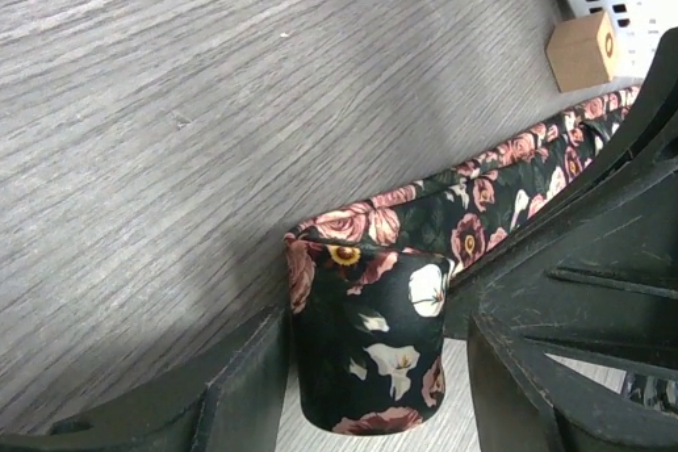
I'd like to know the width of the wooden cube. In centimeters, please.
About 3.8 cm.
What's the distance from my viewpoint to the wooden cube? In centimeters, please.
About 31.4 cm.
